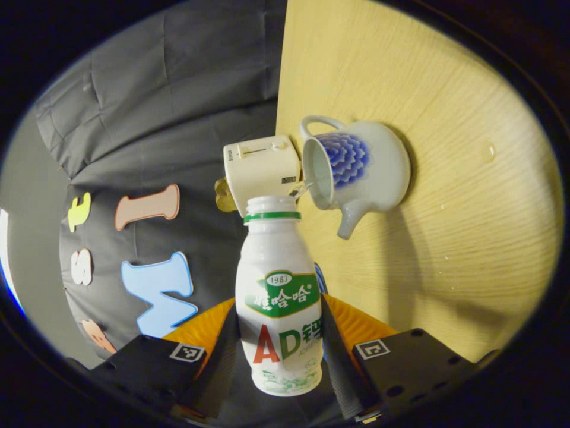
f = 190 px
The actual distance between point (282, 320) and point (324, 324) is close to 28 mm.
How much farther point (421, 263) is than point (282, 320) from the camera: 29 mm.
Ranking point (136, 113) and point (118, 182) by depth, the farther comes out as point (118, 182).
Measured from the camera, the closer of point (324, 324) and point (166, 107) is point (324, 324).
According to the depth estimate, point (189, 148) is 628 mm from the camera.
